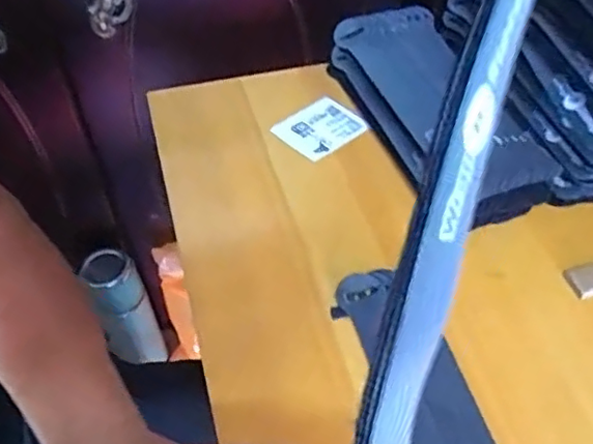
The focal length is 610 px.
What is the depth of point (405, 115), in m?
0.403
